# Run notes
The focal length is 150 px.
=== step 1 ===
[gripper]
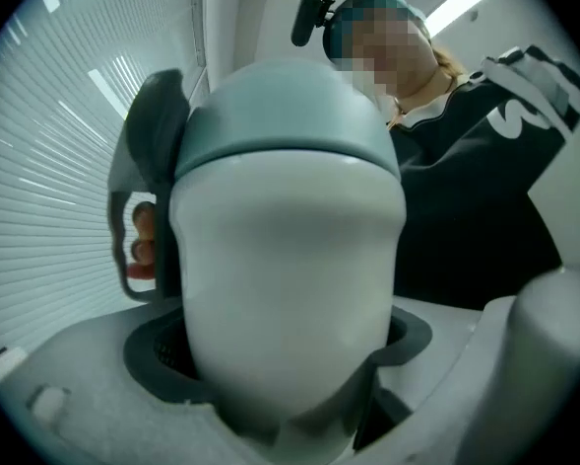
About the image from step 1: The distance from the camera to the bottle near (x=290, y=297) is 5 centimetres.
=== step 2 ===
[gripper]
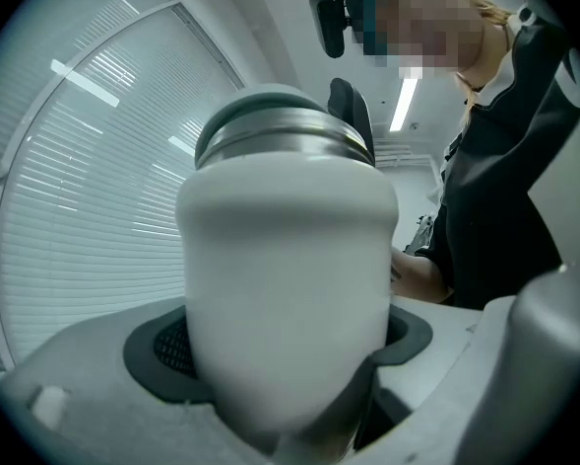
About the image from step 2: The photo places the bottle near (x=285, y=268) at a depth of 5 centimetres.
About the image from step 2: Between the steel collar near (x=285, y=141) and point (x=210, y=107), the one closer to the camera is the steel collar near (x=285, y=141).
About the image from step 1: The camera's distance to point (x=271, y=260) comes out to 5 centimetres.
